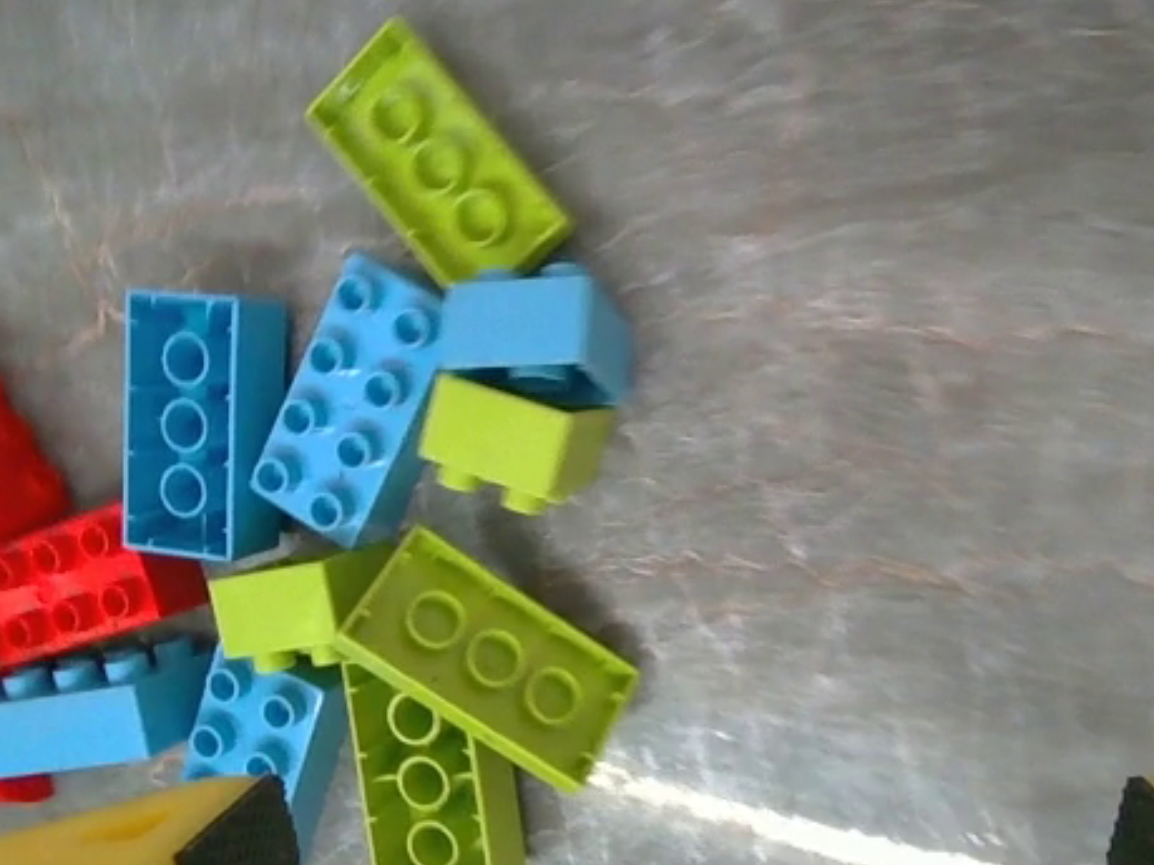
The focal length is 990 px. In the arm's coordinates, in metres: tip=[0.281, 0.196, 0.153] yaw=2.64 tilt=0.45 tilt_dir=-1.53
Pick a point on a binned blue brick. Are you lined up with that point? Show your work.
Binned blue brick: at (74, 712)
Spot straight below the gripper: (845, 563)
Error right in the image ≈ -0.186 m
Error up in the image ≈ -0.039 m
Image right, in the arm's axes = (cos(yaw), sin(yaw)) = (cos(2.64), sin(2.64)) = (-0.877, 0.481)
Image up, in the arm's axes = (-sin(yaw), cos(yaw)) = (-0.481, -0.877)
Move = error right × image right + error up × image up = -0.186 × (-0.877, 0.481) + (-0.039) × (-0.481, -0.877) = (0.182, -0.055) m
Goal = tip + move = (0.281, 0.196) + (0.182, -0.055) = (0.463, 0.141) m
Length of the move = √(0.182² + (-0.055)²) = 0.190 m
Lined up (within 0.02 m)? 0.190 ≥ 0.02, so no
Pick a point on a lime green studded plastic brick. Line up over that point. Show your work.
Lime green studded plastic brick: at (443, 177)
Spot straight below the gripper: (845, 563)
Error right in the image ≈ -0.093 m
Error up in the image ≈ 0.091 m
Image right, in the arm's axes = (cos(yaw), sin(yaw)) = (cos(2.64), sin(2.64)) = (-0.877, 0.481)
Image up, in the arm's axes = (-sin(yaw), cos(yaw)) = (-0.481, -0.877)
Move = error right × image right + error up × image up = -0.093 × (-0.877, 0.481) + 0.091 × (-0.481, -0.877) = (0.038, -0.125) m
Goal = tip + move = (0.281, 0.196) + (0.038, -0.125) = (0.319, 0.071) m
Length of the move = √(0.038² + (-0.125)²) = 0.131 m
Lined up before moving (within 0.02 m)? 0.131 ≥ 0.02, so no
